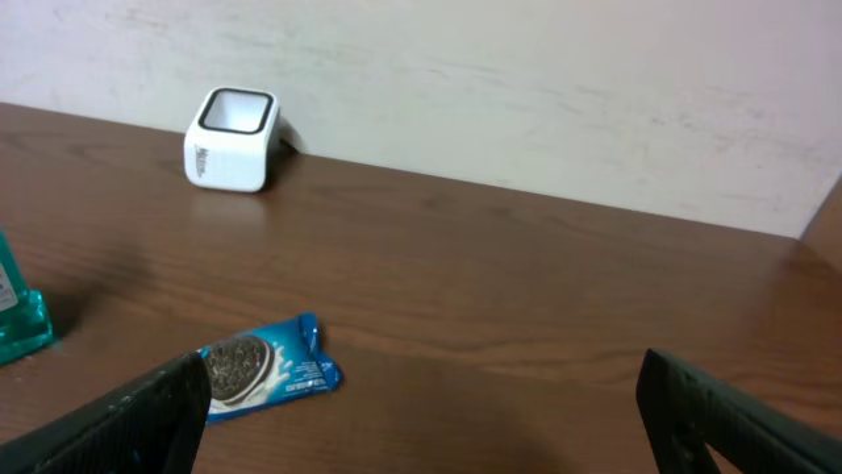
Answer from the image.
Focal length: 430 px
To move the blue packet near (x=270, y=368) to the centre of the picture, should it be slid right or left?
right
If you trim the photo inward from its left edge, which gets cut off first, the green packet near (x=24, y=317) or the blue packet near (x=270, y=368)?
the green packet
In a 180-degree rotated copy of this photo, is the gripper to the left of the green packet near (x=24, y=317)?
yes
